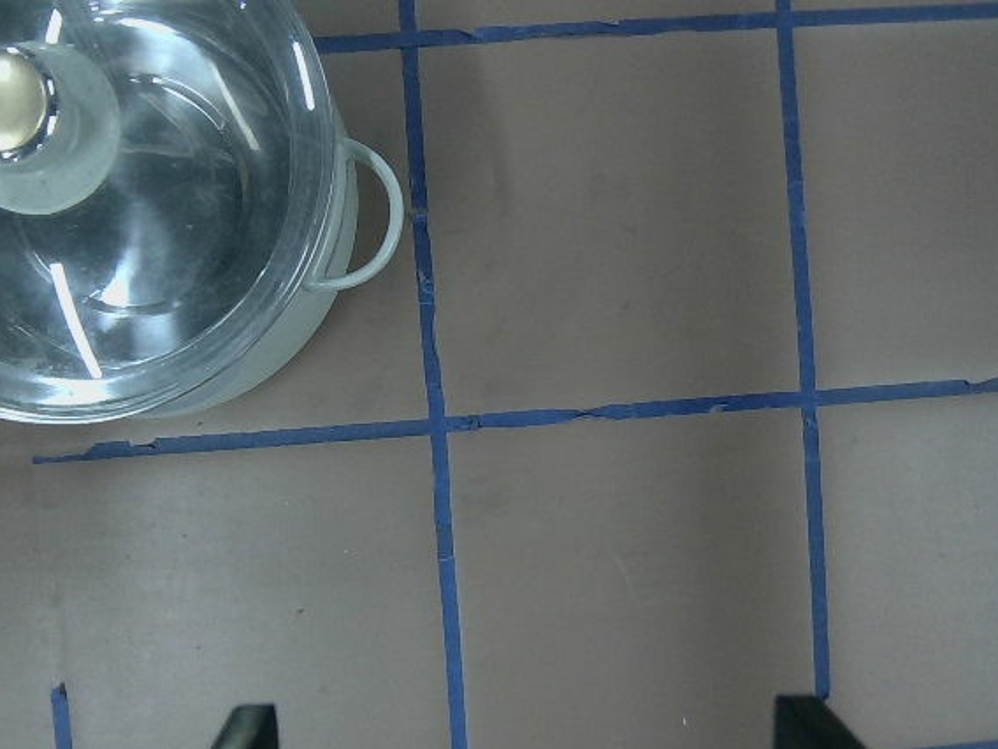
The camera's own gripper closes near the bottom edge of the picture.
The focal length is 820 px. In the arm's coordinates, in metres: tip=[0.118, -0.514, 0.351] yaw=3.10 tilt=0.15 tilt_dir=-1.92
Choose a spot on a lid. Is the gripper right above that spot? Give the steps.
Lid: pixel (67, 285)
Spot straight below the gripper: (458, 531)
Gap right in the picture ≈ -0.203 m
Gap up in the picture ≈ 0.143 m
Picture right, in the arm's axes = (cos(yaw), sin(yaw)) = (cos(3.10), sin(3.10)) = (-0.999, 0.042)
Picture up, in the arm's axes = (-sin(yaw), cos(yaw)) = (-0.042, -0.999)
Move = gap right * picture right + gap up * picture up = -0.203 * (-0.999, 0.042) + 0.143 * (-0.042, -0.999) = (0.197, -0.151) m
Target = tip + move = (0.118, -0.514) + (0.197, -0.151) = (0.315, -0.665) m
Length of the move = sqrt(0.197^2 + (-0.151)^2) = 0.248 m
Lined up (within 0.02 m)? 0.248 >= 0.02, so no
